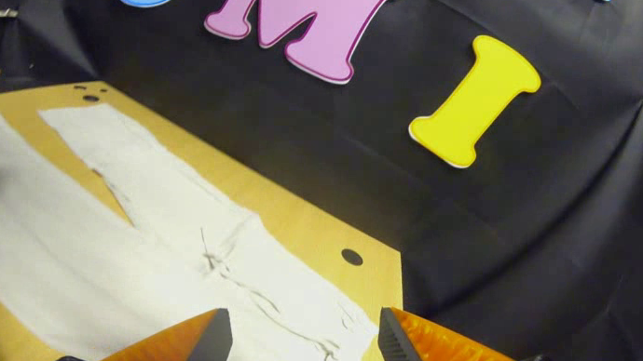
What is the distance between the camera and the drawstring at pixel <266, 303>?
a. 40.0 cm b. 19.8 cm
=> a
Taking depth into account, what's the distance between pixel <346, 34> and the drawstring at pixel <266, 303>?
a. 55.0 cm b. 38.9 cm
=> a
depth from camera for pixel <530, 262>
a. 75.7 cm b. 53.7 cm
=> b
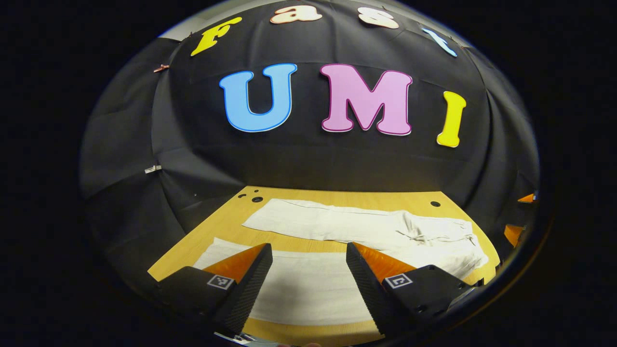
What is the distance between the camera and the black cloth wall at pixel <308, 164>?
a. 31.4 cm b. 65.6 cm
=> b
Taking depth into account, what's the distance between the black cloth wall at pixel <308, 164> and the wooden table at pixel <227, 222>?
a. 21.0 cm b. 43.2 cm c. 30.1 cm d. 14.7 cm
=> b
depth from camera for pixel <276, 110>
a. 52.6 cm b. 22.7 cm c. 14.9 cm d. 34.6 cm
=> a
